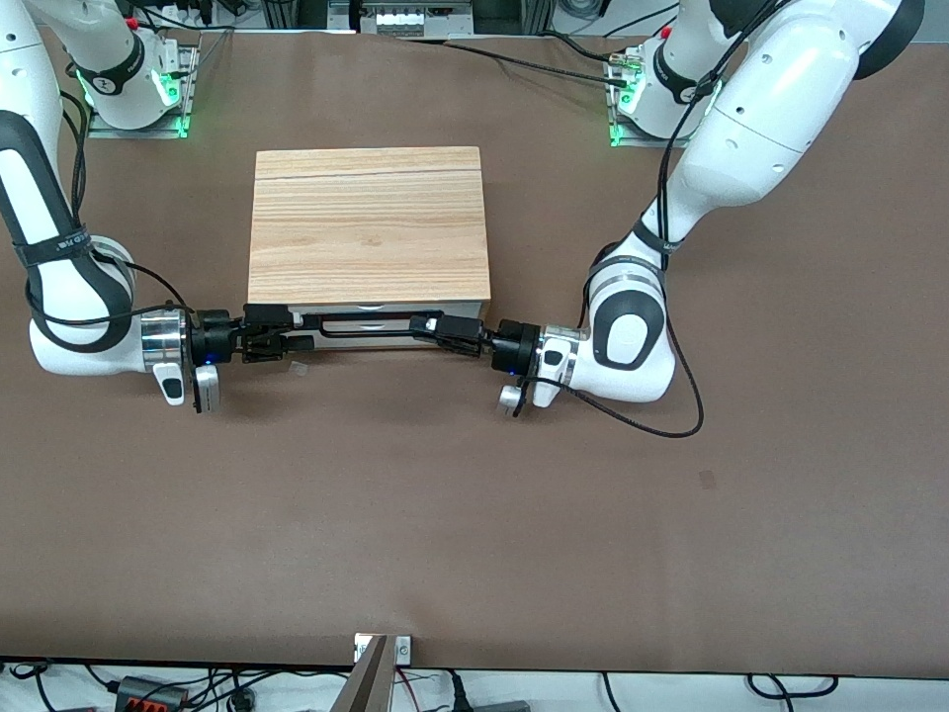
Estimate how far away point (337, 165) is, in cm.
98.9
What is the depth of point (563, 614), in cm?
98.3
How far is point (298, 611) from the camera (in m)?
0.986
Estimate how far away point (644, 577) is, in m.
1.000
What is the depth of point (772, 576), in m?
0.999
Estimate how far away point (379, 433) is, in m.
1.077
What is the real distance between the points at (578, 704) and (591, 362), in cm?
51.2
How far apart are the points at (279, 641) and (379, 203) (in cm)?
67.7
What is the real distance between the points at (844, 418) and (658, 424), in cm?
31.5
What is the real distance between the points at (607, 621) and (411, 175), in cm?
74.0
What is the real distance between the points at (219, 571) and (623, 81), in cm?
116.4
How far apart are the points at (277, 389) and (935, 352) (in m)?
1.140
